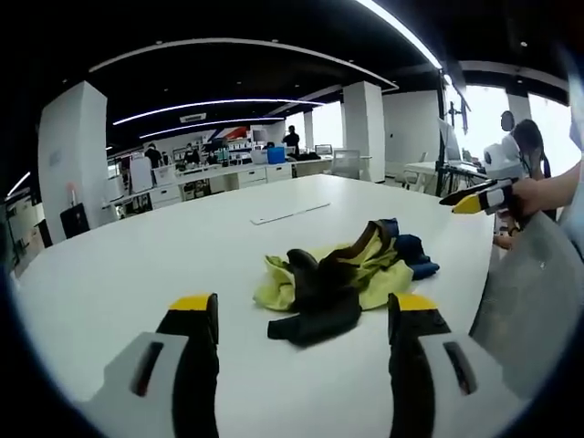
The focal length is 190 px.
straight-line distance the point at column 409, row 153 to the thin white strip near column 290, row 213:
4.84 metres.
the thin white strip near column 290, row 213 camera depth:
0.64 metres.
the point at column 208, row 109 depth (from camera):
4.78 metres.
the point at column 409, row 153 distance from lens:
4.23 metres.
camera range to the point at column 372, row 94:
3.66 metres.
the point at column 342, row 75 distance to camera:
3.43 metres.
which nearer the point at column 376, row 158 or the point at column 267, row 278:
The point at column 267, row 278.
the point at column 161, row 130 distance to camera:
4.45 metres.
